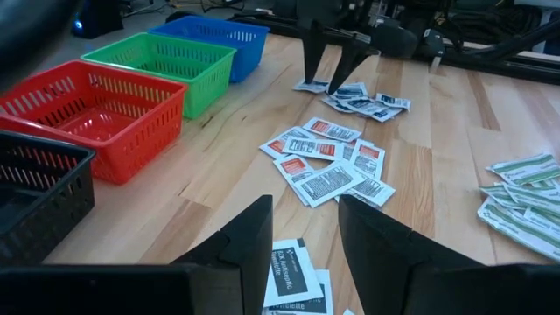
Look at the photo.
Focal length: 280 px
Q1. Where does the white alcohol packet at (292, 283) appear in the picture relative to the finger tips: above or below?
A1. Below.

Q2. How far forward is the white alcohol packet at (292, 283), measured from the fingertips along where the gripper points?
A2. Approx. 5.4 cm.

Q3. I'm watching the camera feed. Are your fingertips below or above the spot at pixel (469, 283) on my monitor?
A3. Above.

